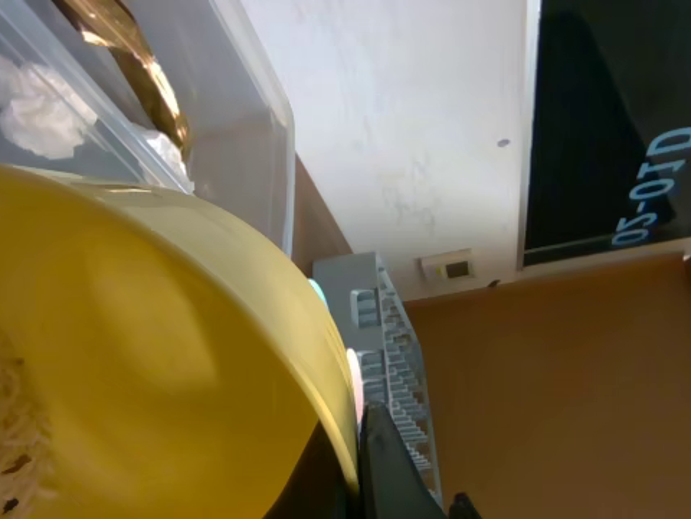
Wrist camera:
- distance camera to the surface at <658, 407>: 991 mm.
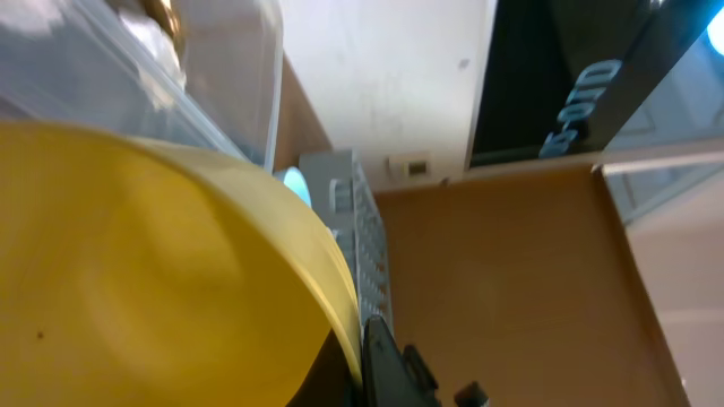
- distance camera to the surface at <361, 122>: 896 mm.
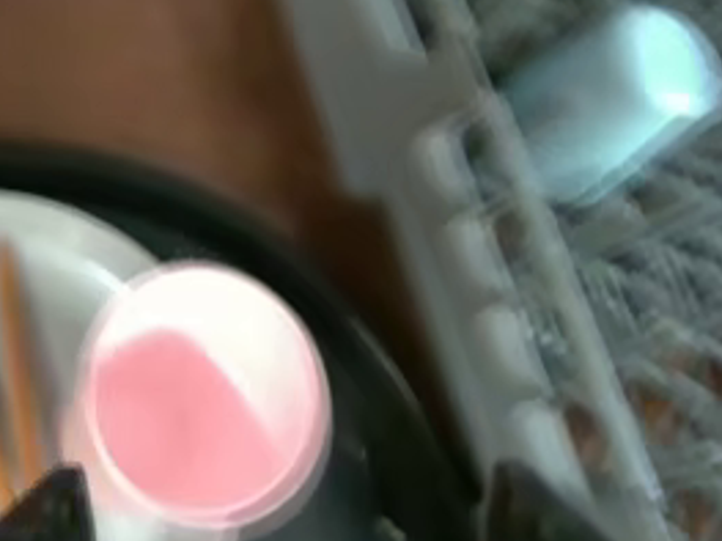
- distance camera to the surface at <135, 39>: 411 mm.
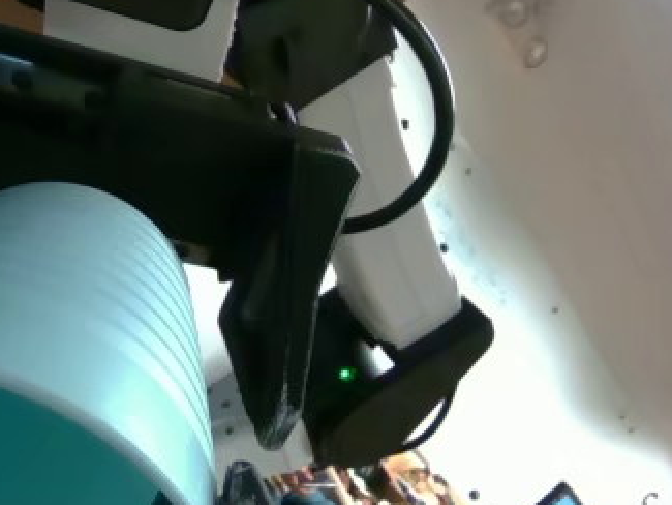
- distance camera to the surface at <352, 462>: 423 mm.
